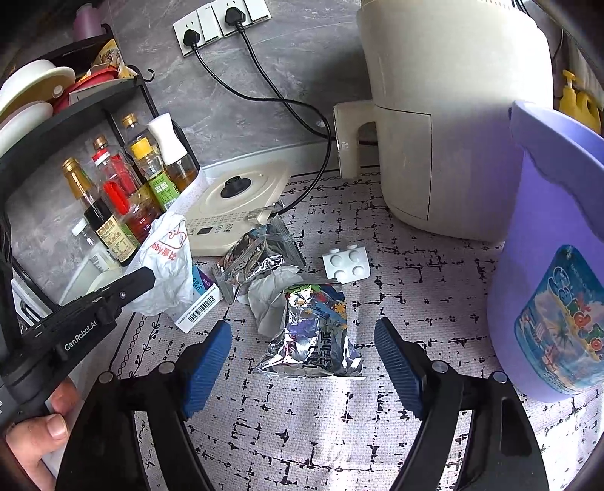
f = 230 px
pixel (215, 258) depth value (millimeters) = 302
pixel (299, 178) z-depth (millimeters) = 399
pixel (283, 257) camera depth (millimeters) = 241
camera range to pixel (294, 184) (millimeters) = 388
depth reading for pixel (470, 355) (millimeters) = 137
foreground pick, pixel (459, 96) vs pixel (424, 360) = pixel (424, 360)
